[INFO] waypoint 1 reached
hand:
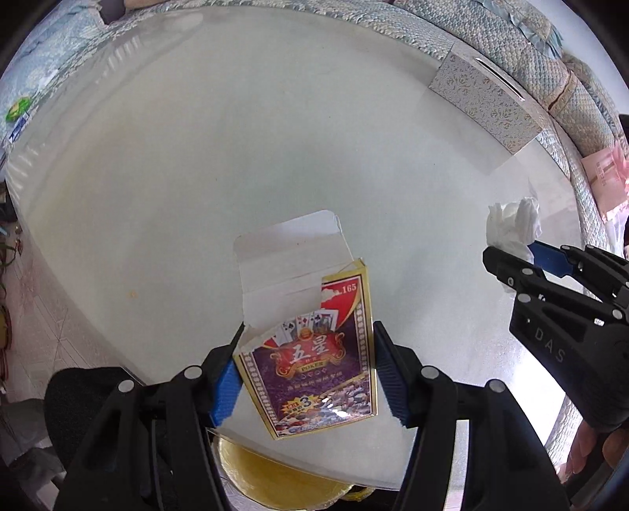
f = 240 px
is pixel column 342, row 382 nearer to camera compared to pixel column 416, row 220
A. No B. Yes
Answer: B
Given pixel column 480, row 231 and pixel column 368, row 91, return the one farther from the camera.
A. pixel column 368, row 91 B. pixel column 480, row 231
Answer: A
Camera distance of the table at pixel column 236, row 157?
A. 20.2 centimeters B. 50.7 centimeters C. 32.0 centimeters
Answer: A
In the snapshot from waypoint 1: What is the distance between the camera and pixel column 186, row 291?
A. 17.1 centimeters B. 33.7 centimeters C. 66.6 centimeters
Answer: A
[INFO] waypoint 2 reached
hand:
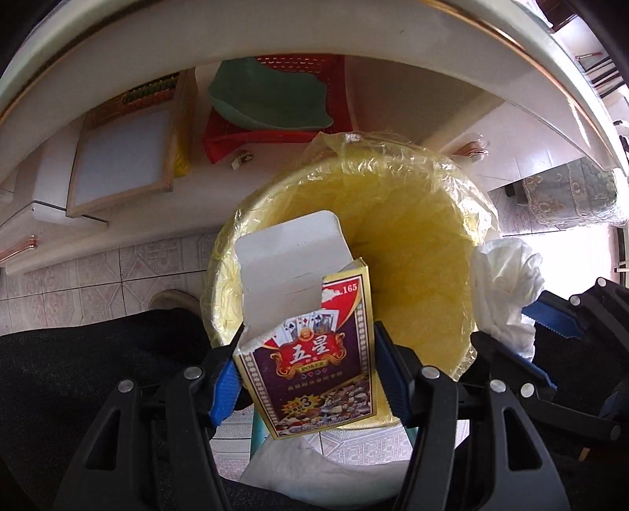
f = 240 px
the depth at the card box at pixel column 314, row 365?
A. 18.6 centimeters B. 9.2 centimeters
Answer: B
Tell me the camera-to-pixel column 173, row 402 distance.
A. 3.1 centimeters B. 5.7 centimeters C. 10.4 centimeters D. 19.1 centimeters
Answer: B
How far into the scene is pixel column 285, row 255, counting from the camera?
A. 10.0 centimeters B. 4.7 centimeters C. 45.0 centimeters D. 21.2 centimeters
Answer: A
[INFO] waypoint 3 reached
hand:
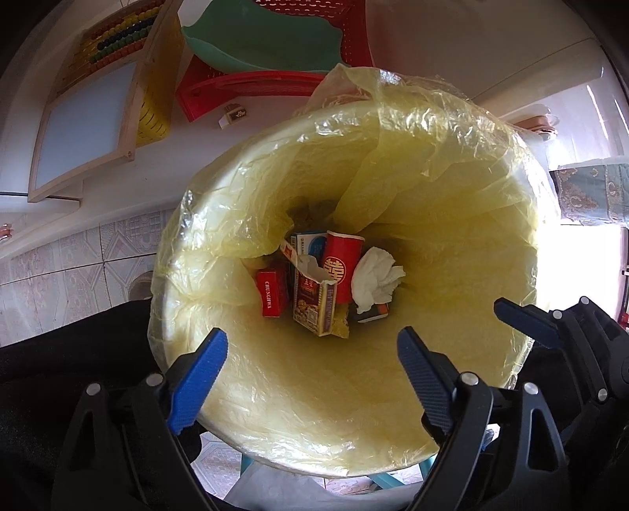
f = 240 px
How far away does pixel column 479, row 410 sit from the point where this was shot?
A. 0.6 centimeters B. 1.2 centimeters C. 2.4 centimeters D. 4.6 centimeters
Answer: D
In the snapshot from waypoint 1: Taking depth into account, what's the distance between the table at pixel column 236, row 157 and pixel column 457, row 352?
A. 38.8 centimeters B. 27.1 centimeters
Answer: B
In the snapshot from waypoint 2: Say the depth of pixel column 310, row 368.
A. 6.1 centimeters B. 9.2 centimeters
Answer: B
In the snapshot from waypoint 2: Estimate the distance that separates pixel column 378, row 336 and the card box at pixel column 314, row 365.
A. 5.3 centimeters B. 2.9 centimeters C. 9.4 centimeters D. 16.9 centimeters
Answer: B
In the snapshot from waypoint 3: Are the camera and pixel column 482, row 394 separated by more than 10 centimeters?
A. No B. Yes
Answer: A
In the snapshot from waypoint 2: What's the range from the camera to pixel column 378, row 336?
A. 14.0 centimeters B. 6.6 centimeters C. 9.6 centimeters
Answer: C
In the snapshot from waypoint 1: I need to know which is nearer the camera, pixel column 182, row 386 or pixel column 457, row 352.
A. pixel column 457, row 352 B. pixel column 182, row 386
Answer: B
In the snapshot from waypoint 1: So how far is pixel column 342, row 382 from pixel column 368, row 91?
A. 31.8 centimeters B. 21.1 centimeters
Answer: A
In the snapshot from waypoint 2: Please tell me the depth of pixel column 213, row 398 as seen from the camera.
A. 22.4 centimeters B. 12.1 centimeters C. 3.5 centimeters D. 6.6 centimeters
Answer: D
